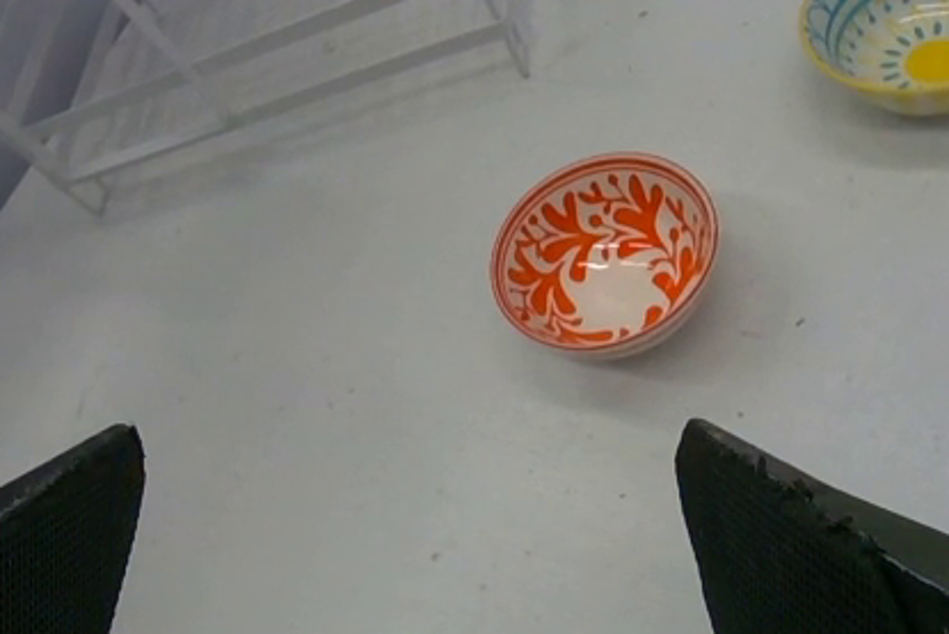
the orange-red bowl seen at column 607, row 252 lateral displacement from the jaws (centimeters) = 10.2 to the right
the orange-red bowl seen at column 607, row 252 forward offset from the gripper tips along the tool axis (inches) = 9.9
